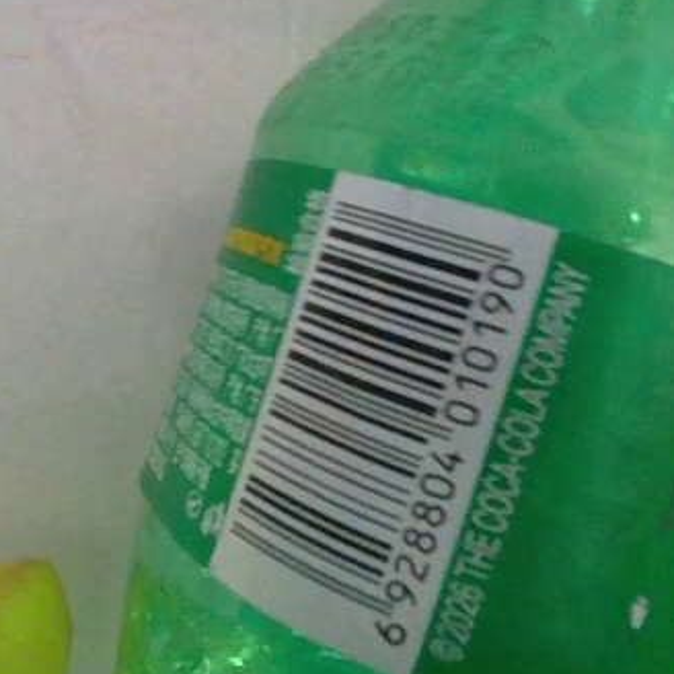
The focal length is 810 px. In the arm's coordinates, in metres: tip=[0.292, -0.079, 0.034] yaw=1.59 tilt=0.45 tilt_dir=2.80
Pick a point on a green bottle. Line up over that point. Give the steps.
Green bottle: pixel (490, 479)
Where the gripper would land: (388, 599)
Offset right in the image: about 0.000 m
Offset up in the image: about 0.024 m
Image right, in the arm's axes = (cos(yaw), sin(yaw)) = (cos(1.59), sin(1.59)) = (-0.019, 1.000)
Image up, in the arm's axes = (-sin(yaw), cos(yaw)) = (-1.000, -0.019)
Move = offset right * image right + offset up * image up = 0.000 * (-0.019, 1.000) + 0.024 * (-1.000, -0.019) = (-0.024, 0.000) m
New position = tip + move = (0.292, -0.079) + (-0.024, 0.000) = (0.268, -0.079) m
Distance to move = sqrt((-0.024)^2 + 0.000^2) = 0.024 m
Lined up already (within 0.02 m)? 0.024 >= 0.02, so no
